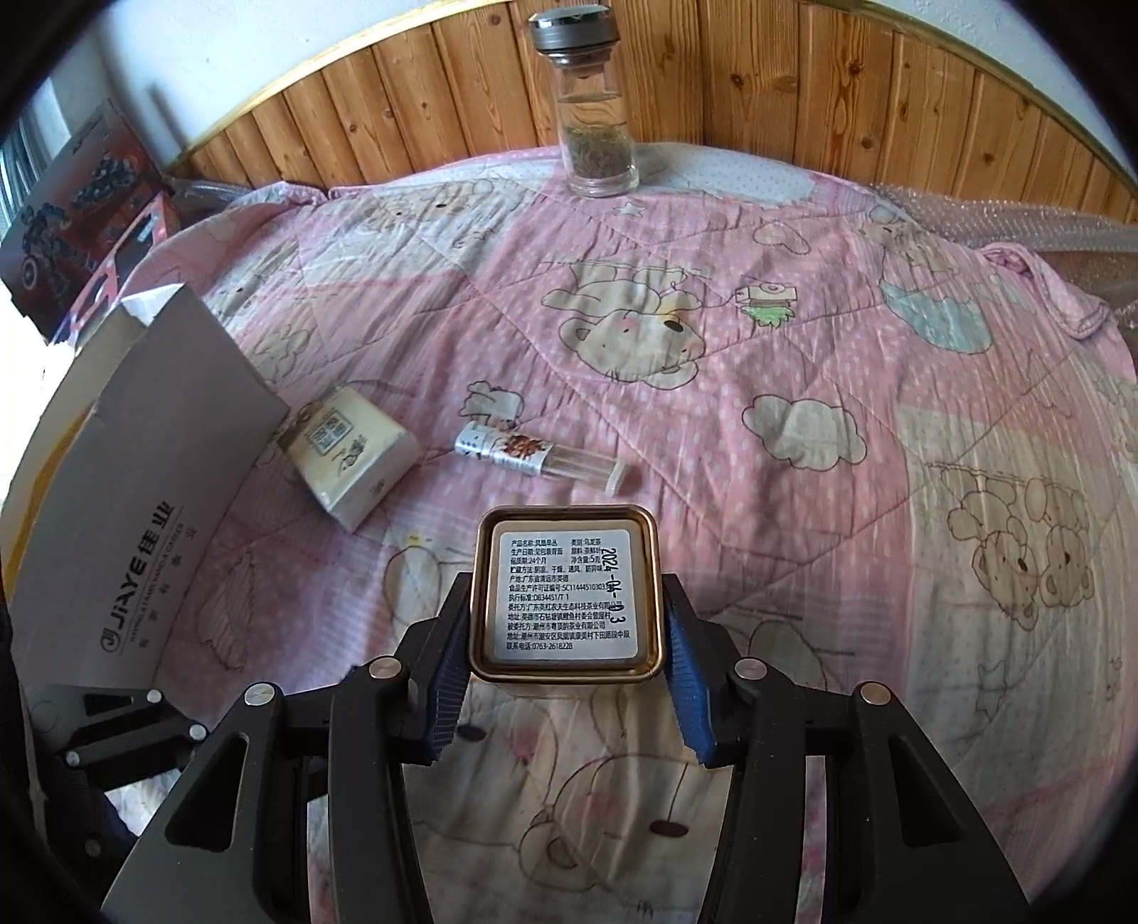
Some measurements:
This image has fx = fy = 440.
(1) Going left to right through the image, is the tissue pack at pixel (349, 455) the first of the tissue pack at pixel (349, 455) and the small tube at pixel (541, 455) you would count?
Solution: yes
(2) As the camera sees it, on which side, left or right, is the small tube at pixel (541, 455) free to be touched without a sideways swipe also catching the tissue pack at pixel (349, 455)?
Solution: right
